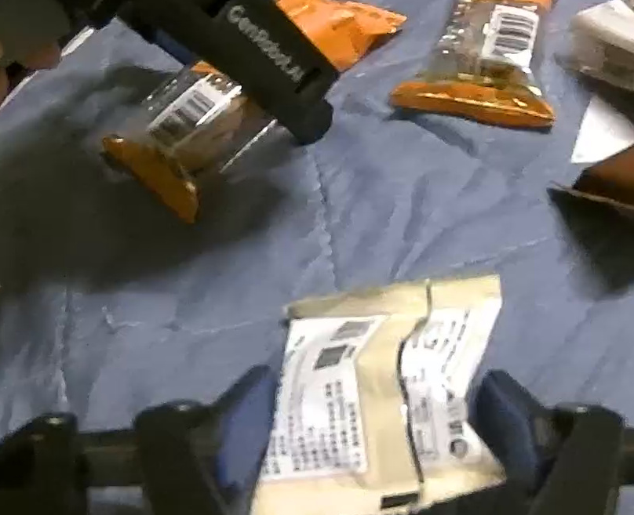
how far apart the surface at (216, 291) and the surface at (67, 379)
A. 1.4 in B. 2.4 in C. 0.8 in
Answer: B
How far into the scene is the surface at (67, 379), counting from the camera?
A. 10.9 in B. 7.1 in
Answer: B
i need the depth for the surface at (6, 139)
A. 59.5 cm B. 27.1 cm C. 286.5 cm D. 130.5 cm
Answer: B
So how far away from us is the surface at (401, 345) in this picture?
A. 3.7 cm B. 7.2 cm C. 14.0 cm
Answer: C
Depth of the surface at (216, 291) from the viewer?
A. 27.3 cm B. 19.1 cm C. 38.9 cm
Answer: B
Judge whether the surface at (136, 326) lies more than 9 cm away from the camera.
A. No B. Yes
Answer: B
